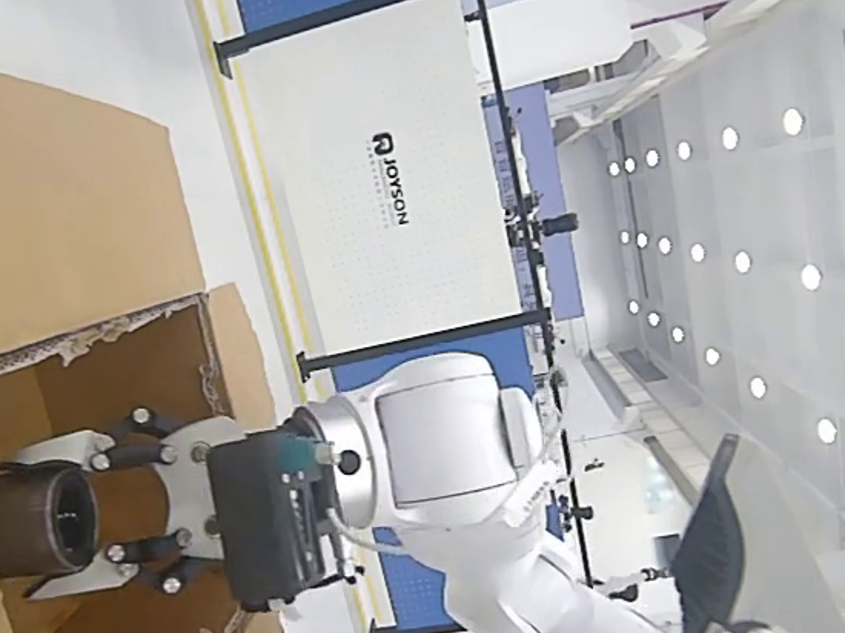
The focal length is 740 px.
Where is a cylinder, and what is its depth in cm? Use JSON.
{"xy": [42, 515], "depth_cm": 34.5}
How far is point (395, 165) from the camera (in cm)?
306.7
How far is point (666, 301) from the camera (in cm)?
765.6
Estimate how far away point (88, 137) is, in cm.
39.3
